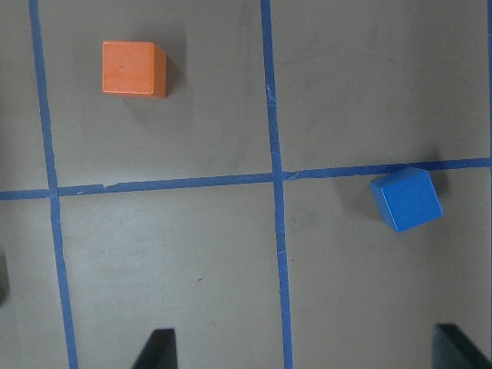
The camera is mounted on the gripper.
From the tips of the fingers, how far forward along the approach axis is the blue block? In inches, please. Approx. 10 in.
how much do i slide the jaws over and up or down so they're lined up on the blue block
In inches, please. Right by 5 in, up by 1 in.
